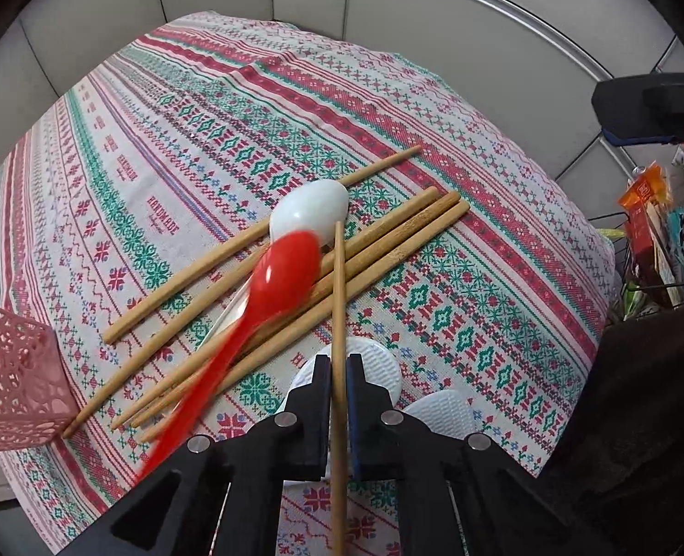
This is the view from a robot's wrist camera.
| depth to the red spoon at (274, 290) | 125 millimeters |
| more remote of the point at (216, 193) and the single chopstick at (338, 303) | the point at (216, 193) |
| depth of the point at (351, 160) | 177 millimeters |
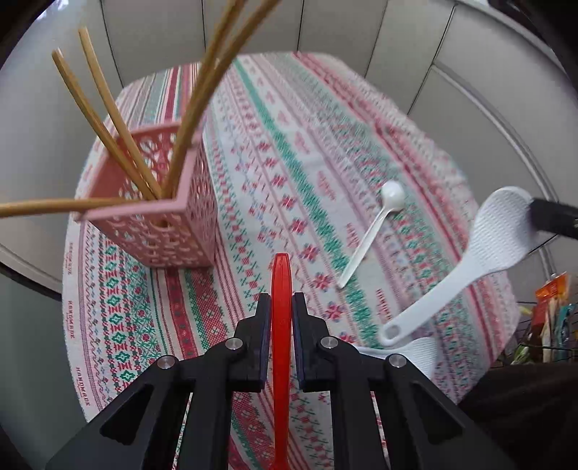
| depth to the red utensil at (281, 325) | 105 millimeters |
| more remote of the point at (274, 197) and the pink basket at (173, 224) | the point at (274, 197) |
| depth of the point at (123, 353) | 144 millimeters |
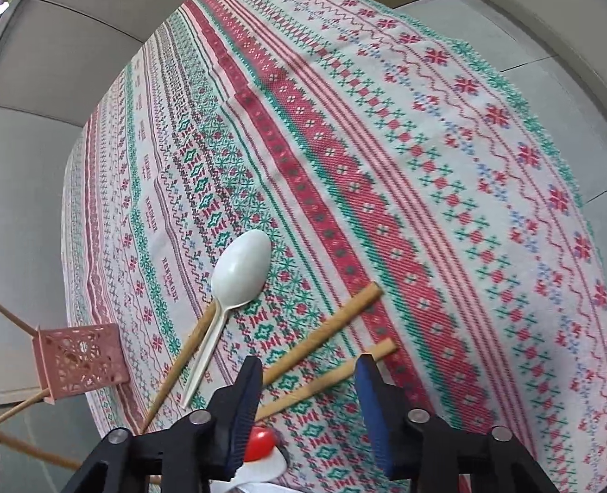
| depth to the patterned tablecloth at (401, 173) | 150 millimeters |
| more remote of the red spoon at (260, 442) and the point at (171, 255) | the point at (171, 255) |
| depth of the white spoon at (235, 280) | 179 millimeters |
